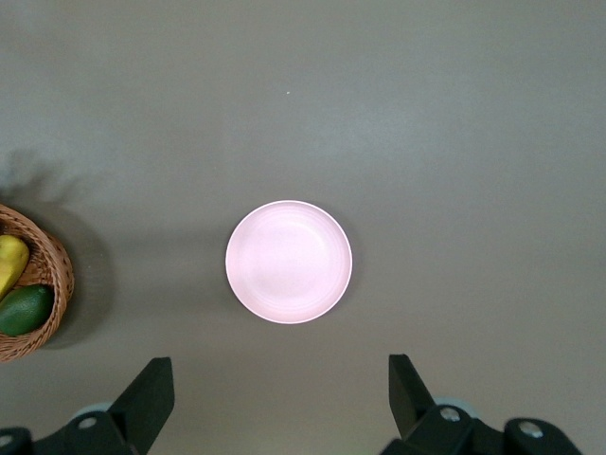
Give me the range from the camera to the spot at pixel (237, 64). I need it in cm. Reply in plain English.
55.1 cm from the camera.
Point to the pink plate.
(287, 262)
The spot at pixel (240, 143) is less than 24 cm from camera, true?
No
